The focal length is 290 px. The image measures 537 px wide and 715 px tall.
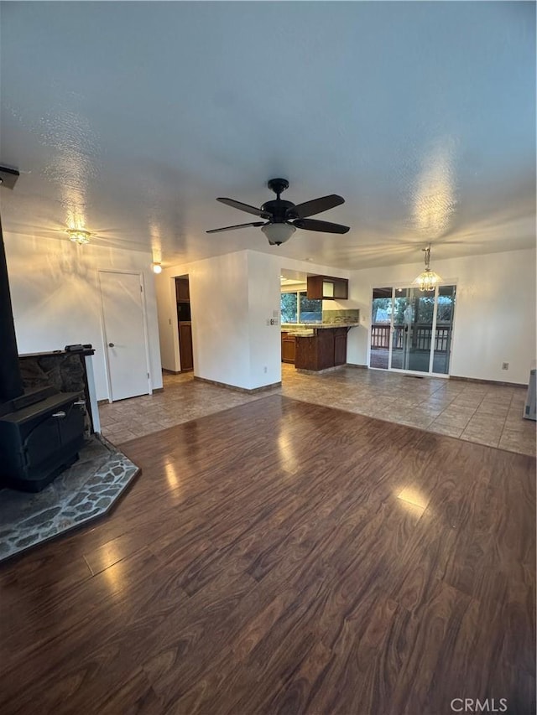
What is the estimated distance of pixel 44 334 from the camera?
4.14 meters

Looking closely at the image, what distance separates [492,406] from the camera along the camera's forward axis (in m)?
4.38

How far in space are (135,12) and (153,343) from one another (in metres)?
4.60

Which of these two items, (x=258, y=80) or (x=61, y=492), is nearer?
(x=258, y=80)

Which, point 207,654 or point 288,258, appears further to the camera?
point 288,258

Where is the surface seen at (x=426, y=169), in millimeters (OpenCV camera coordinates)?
(1230, -1461, 2260)

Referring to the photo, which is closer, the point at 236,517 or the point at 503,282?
the point at 236,517

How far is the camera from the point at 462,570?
1659 millimetres

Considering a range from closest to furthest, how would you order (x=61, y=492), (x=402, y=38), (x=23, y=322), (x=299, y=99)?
(x=402, y=38) < (x=299, y=99) < (x=61, y=492) < (x=23, y=322)

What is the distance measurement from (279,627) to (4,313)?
284 centimetres

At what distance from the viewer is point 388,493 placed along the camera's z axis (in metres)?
2.34

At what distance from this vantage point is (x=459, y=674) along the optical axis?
1.19 m

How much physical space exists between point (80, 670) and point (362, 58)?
9.52 feet

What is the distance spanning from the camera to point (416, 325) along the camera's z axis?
258 inches

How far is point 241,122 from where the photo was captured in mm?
1672

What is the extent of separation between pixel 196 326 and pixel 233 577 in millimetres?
4960

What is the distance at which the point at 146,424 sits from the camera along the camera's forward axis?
388 cm

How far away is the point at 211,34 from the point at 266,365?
4.53 metres

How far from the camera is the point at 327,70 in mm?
1335

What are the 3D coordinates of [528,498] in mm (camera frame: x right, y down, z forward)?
(2026, 1100, 2268)

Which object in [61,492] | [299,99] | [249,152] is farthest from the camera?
[61,492]

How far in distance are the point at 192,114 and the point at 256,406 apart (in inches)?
143

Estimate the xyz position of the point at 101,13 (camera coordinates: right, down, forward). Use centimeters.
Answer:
(-62, -127, 108)
